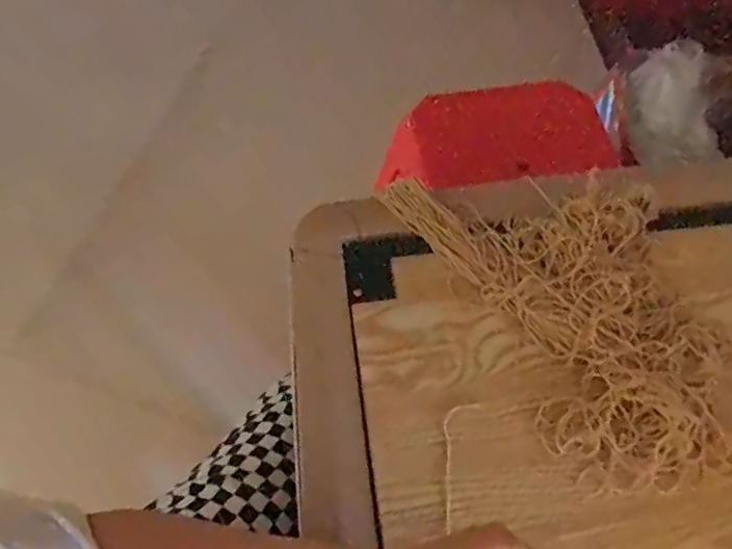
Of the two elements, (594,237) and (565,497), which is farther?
(594,237)

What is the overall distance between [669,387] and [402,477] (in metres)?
0.23

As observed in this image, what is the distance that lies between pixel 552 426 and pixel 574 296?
11.0 centimetres

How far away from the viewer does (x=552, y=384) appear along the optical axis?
50.1 cm

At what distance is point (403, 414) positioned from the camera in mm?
490

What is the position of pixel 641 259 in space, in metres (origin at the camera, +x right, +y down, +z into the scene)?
(0.252, -0.014, 0.537)

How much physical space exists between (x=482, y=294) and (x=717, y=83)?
2.289 ft

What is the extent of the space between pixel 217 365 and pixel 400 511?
13.38 inches

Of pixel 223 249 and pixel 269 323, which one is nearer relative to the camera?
pixel 223 249

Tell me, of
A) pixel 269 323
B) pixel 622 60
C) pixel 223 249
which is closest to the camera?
pixel 223 249

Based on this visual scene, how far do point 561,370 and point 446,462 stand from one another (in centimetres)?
12.6

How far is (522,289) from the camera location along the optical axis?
506 mm

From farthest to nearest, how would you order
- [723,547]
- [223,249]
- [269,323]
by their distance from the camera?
[269,323]
[223,249]
[723,547]

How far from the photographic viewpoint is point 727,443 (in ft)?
1.57

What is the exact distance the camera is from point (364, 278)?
538 mm

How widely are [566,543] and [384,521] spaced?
5.53 inches

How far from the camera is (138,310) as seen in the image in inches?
25.31

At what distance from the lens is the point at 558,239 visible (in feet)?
1.71

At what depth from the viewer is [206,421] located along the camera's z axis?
0.74 meters

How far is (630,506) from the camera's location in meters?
0.46

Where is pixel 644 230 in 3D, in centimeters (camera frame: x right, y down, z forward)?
(26.2, -4.2, 55.1)

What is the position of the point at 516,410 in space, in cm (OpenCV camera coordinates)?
(12.6, 11.4, 49.2)

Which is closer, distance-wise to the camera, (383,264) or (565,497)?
(565,497)
